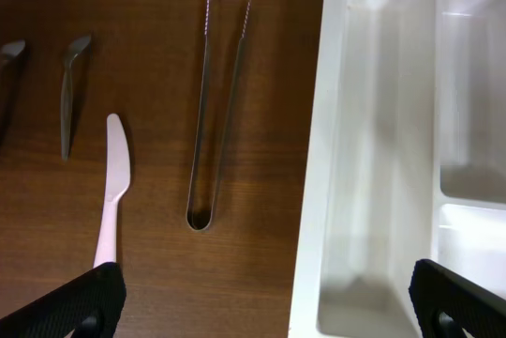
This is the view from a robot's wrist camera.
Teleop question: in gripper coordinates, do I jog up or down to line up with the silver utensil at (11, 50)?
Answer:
Move up.
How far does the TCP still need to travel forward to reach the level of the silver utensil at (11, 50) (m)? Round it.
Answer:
0.25 m ahead.
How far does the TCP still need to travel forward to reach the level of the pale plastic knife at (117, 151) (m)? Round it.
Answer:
0.19 m ahead.
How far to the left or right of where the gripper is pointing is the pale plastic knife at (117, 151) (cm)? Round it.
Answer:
Looks like 14 cm left.
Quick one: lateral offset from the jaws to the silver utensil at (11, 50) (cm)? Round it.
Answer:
26 cm left.
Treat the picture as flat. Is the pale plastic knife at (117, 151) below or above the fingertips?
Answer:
The pale plastic knife at (117, 151) appears above the fingertips in the picture.
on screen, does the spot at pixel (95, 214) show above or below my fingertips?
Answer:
In the photo, the spot at pixel (95, 214) is above the fingertips.
